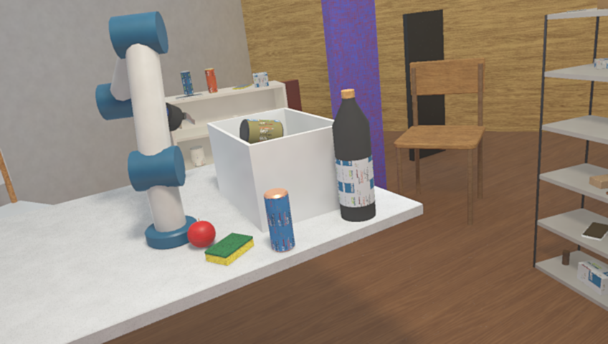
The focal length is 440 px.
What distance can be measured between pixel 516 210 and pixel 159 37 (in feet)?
7.29

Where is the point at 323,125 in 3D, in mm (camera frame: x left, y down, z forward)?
(-52, -128, 1207)

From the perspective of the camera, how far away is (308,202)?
1111 millimetres

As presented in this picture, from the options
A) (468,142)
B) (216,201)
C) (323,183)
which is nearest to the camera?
(323,183)

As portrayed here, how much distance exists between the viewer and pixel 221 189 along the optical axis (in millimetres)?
1368

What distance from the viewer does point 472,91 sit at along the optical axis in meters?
2.56

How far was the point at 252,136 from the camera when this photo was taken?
48.24 inches

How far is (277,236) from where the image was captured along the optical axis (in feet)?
3.13

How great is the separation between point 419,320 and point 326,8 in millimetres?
1488

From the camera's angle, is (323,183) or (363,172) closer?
(363,172)

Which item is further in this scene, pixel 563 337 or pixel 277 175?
pixel 563 337

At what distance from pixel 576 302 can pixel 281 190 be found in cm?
141.8

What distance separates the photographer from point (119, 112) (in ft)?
3.85

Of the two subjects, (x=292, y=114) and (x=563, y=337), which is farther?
(x=563, y=337)

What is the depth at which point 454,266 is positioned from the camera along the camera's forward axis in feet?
6.73

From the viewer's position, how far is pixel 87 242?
114.5 cm

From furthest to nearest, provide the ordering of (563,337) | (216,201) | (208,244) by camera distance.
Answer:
(563,337)
(216,201)
(208,244)

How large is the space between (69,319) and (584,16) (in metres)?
1.74

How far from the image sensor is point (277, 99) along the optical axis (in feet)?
8.85

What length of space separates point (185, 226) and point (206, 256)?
147mm

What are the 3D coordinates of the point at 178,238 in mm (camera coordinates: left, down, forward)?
(295, 157, 1048)

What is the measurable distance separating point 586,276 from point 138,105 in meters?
1.78

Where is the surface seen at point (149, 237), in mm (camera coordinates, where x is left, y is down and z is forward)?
(366, 155, 1052)
